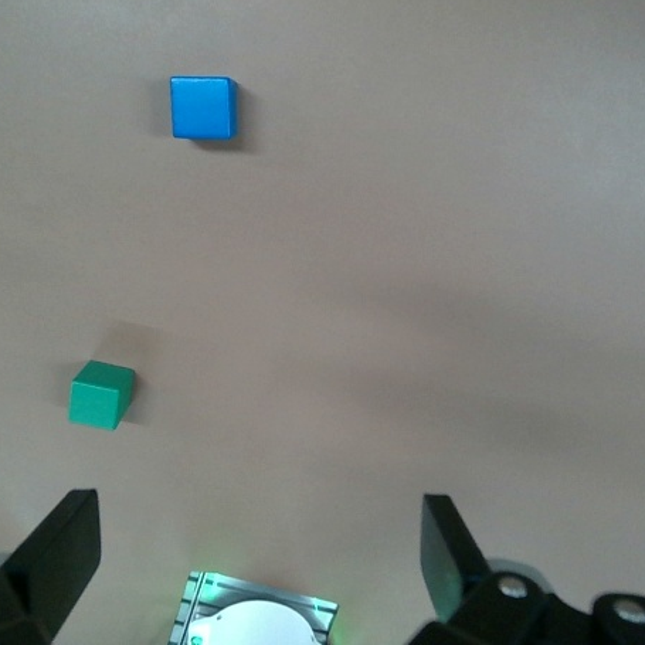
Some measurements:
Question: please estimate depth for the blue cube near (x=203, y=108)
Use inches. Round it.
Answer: Roughly 18 inches.

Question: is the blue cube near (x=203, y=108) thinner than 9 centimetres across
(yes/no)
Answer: yes

